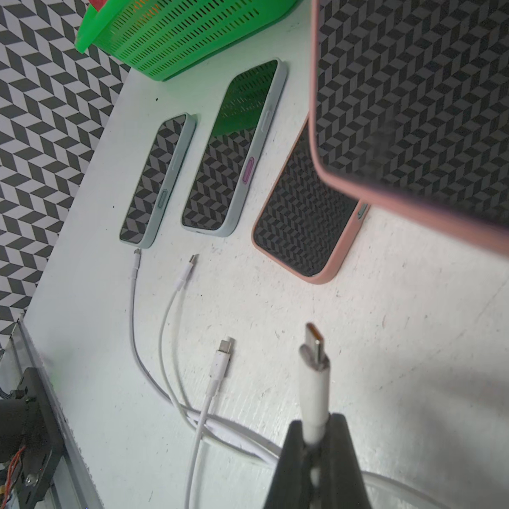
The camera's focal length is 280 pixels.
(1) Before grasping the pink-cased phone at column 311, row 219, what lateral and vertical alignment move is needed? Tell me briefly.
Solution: 0.5 in to the right and 1.3 in up should do it.
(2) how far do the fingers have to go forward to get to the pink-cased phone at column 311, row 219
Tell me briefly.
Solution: Roughly 3.9 in.
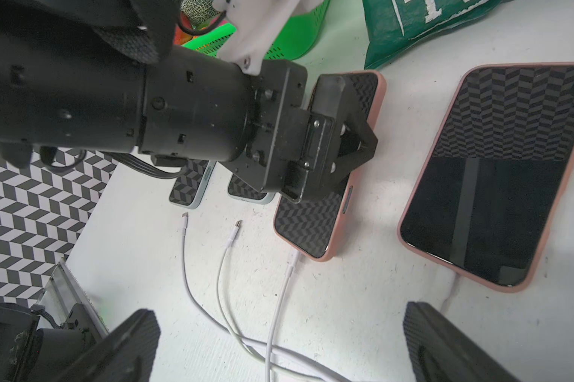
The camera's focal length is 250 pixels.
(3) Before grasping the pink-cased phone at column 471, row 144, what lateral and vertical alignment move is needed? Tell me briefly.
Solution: 5.9 in to the right and 0.9 in up should do it.
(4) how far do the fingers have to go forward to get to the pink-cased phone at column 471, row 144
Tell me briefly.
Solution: Roughly 4.1 in.
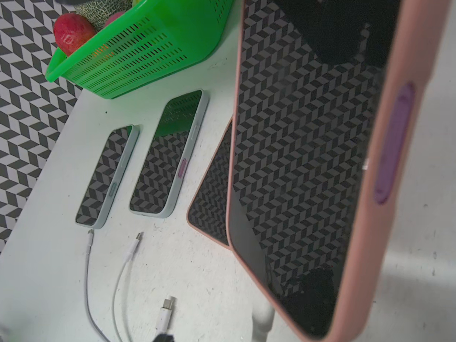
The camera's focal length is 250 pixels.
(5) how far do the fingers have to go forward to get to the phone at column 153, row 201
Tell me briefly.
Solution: Roughly 6.7 in.
